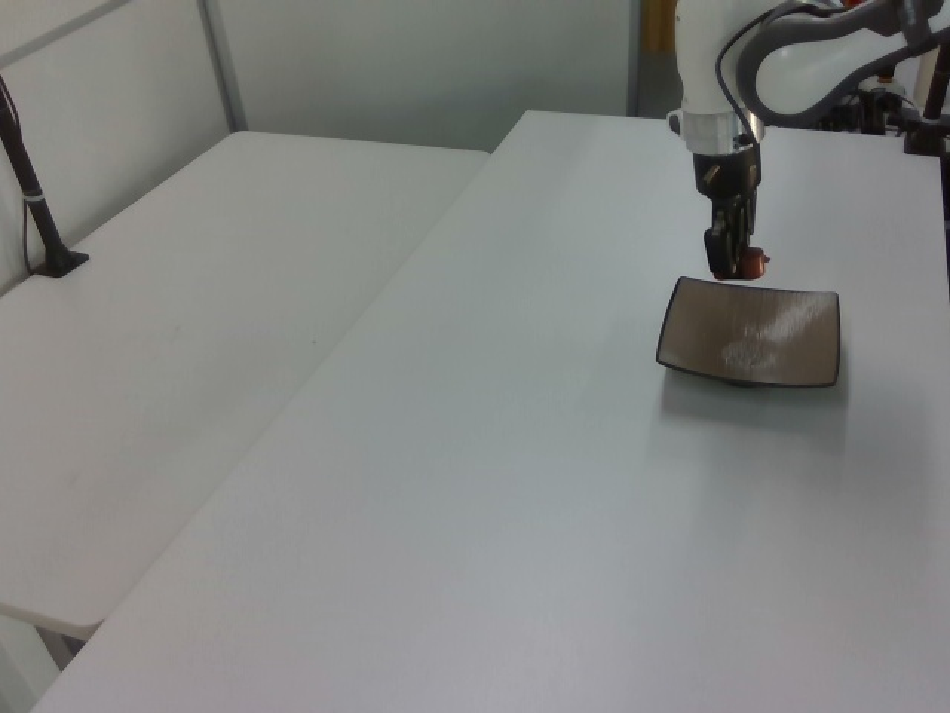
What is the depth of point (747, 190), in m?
1.044
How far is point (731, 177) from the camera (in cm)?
103.3
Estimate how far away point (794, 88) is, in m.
0.859
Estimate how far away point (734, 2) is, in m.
0.931
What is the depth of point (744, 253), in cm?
113.2
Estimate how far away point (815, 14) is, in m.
0.892
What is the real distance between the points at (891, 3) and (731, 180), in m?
0.264
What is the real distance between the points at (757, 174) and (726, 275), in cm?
13.3
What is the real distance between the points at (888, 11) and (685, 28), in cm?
21.1
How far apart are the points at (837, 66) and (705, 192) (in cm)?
23.9
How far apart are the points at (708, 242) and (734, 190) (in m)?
0.065
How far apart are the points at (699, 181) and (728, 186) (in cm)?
3.7
